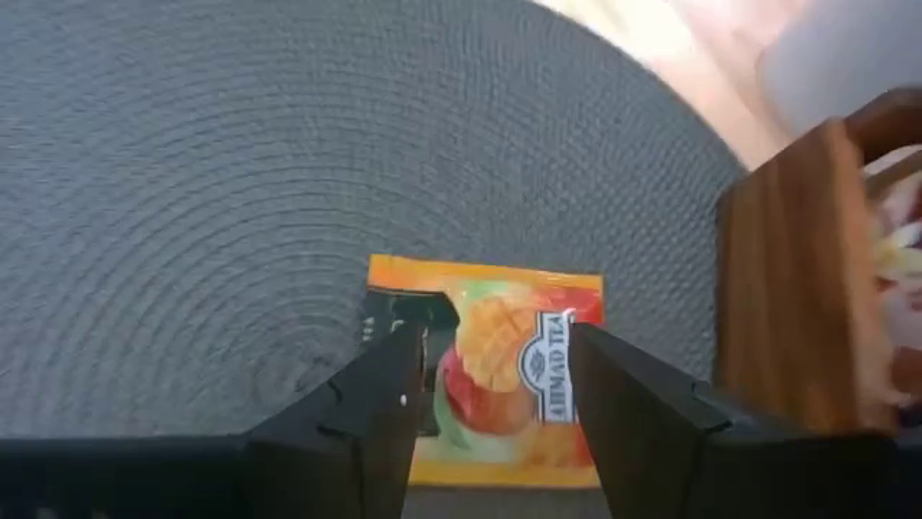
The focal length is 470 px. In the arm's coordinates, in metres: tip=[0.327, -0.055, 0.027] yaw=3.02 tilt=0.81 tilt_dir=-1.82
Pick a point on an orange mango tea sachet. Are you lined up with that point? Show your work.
Orange mango tea sachet: at (490, 362)
Where the gripper would land, going straight down: (478, 371)
Error right in the image ~ 0.004 m
Error up in the image ~ 0.002 m
Image right, in the arm's axes = (cos(yaw), sin(yaw)) = (cos(3.02), sin(3.02)) = (-0.993, 0.121)
Image up, in the arm's axes = (-sin(yaw), cos(yaw)) = (-0.121, -0.993)
Move = error right * image right + error up * image up = 0.004 * (-0.993, 0.121) + 0.002 * (-0.121, -0.993) = (-0.004, -0.002) m
Goal = tip + move = (0.327, -0.055) + (-0.004, -0.002) = (0.323, -0.057) m
Distance to move = sqrt((-0.004)**2 + (-0.002)**2) = 0.004 m
Lined up (within 0.02 m)? 0.004 < 0.02, so yes
